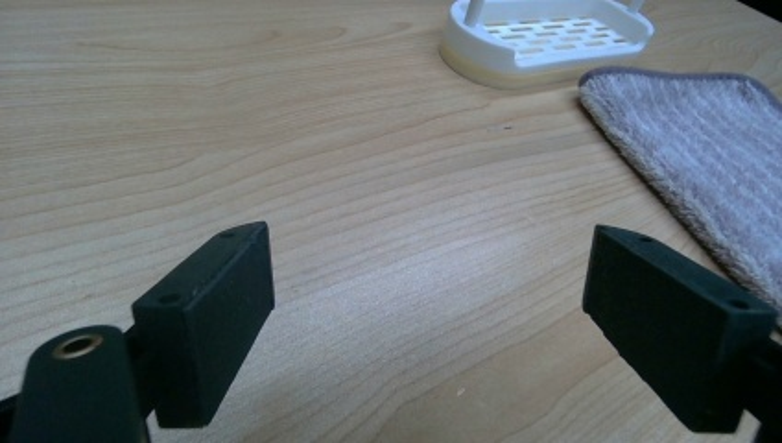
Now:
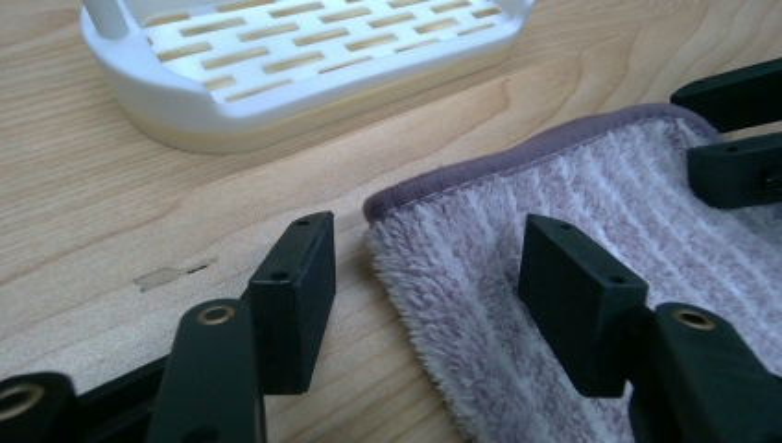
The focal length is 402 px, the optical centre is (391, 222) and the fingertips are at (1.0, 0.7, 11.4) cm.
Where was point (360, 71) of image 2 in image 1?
[571, 55]
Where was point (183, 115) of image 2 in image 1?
[498, 62]
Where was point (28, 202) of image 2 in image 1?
[426, 93]
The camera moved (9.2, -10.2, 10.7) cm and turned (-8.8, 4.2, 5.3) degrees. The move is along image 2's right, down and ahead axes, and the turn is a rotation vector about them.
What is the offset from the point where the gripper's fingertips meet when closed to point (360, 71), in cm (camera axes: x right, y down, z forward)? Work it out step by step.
Match in image 1: (571, 55)
Lens distortion: small
Without the rotation = (571, 55) rotated by (8.8, -4.2, -5.3) degrees = (530, -33)
Shift in x = 530 − 360 = 170 px
Pixels from centre = 530 − 391 = 139 px
Depth = (focal length × move right − pixels from centre × move ahead) ÷ shift = (402 × 9.2 − 139 × 10.7) ÷ 170 = (3698.4 − 1487.3) ÷ 170 = 2211.1 ÷ 170 = 13.0 cm
Right of the camera = (x − centre x) × depth ÷ focal length = (360 − 391) × 13.0 ÷ 402 = -1.0 cm
Down from the camera = (y − centre y) × depth ÷ focal length = (71 − 222) × 13.0 ÷ 402 = -4.9 cm
Offset = (right, down, depth) − fingertips = (-1.0, -4.9, 13.0) − (1.0, 0.7, 11.4) = (-2.0, -5.6, 1.6) cm
Between the fingers? no
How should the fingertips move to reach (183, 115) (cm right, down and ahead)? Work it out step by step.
Match in image 1: (498, 62)
Lens distortion: small
Without the rotation = (498, 62) rotated by (8.8, -4.2, -5.3) degrees = (455, -20)
Shift in x = 455 − 183 = 272 px
Pixels from centre = 455 − 391 = 64 px
Depth = (focal length × move right − pixels from centre × move ahead) ÷ shift = (402 × 9.2 − 64 × 10.7) ÷ 272 = (3698.4 − 684.8) ÷ 272 = 3013.6 ÷ 272 = 11.1 cm
Right of the camera = (x − centre x) × depth ÷ focal length = (183 − 391) × 11.1 ÷ 402 = -5.7 cm
Down from the camera = (y − centre y) × depth ÷ focal length = (115 − 222) × 11.1 ÷ 402 = -3.0 cm
Offset = (right, down, depth) − fingertips = (-5.7, -3.0, 11.1) − (1.0, 0.7, 11.4) = (-6.7, -3.7, -0.3) cm
Between the fingers? no
